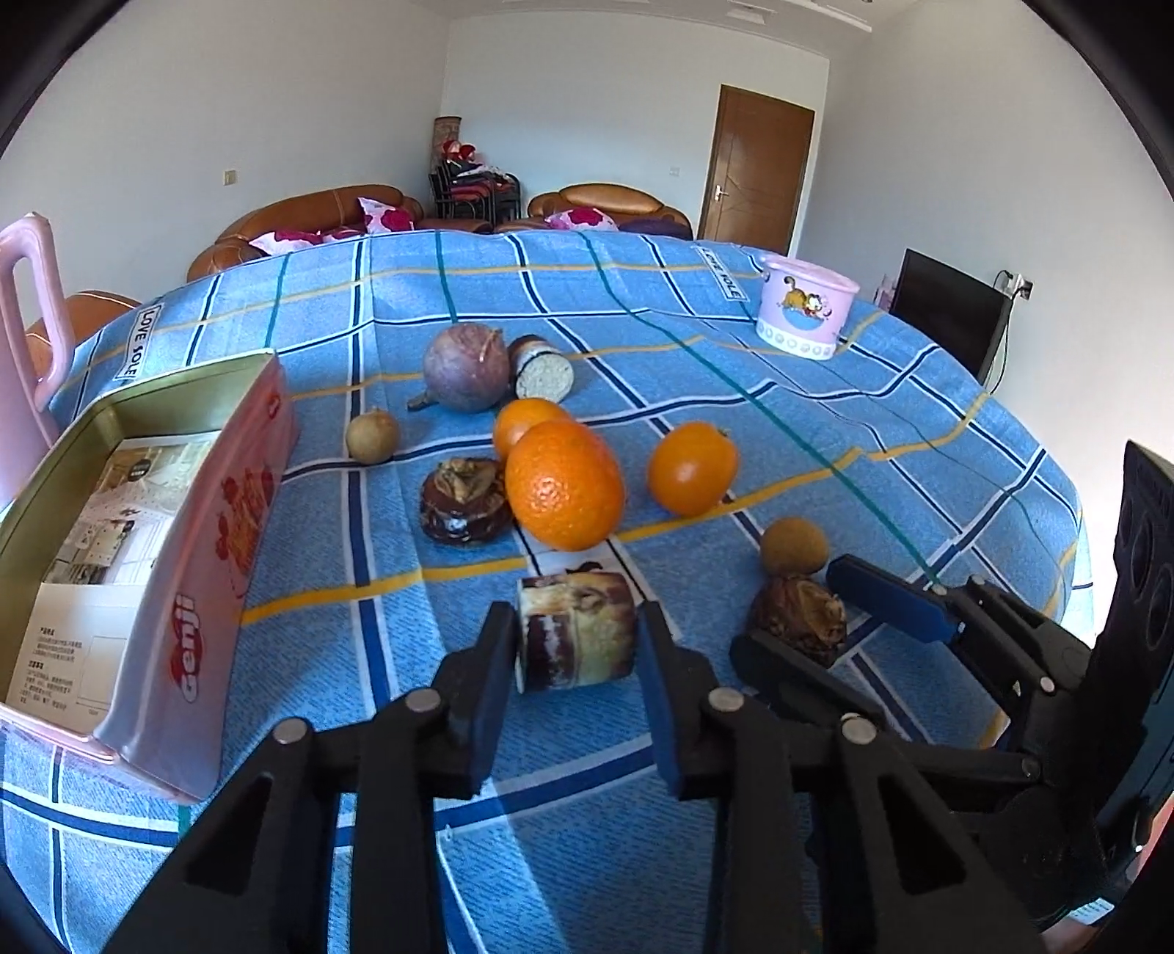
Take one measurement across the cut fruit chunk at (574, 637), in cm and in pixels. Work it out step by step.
Real size ~ 3.0 cm
Endpoints: (568, 572), (579, 687)
Apparent size = sqrt((579 - 568)**2 + (687 - 572)**2) = 116 px
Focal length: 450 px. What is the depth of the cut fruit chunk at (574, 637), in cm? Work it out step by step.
Depth = focal length * real size / apparent size = 450 * 3.0 / 116 = 11.6 cm
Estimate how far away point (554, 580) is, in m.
0.118
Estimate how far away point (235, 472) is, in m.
0.132
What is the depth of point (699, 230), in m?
3.498
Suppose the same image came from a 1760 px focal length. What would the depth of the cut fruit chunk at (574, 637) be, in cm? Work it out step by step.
Depth = focal length * real size / apparent size = 1760 * 3.0 / 116 = 45.5 cm
